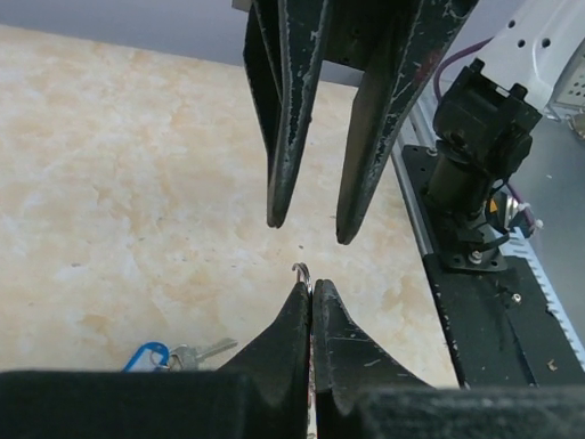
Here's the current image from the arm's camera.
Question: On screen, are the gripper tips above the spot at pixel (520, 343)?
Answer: yes

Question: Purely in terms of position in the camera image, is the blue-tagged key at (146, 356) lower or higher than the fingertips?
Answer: lower

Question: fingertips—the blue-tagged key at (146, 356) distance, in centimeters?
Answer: approx 23.6 centimeters

